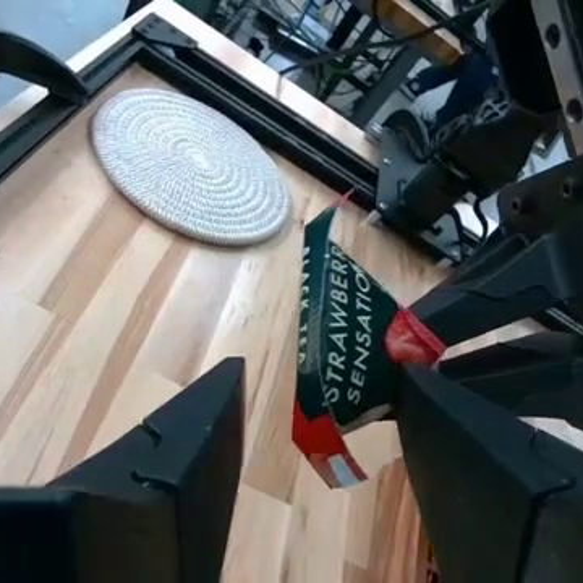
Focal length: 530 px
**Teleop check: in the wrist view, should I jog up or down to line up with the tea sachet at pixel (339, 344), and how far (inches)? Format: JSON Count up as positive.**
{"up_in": 0.5}

